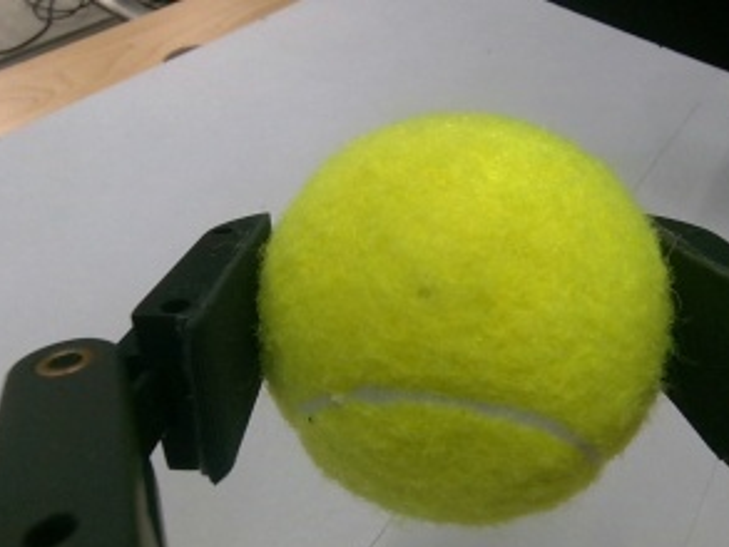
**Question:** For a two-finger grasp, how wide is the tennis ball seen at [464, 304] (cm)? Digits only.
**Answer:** 5.4

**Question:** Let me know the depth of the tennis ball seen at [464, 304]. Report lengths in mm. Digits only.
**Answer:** 58

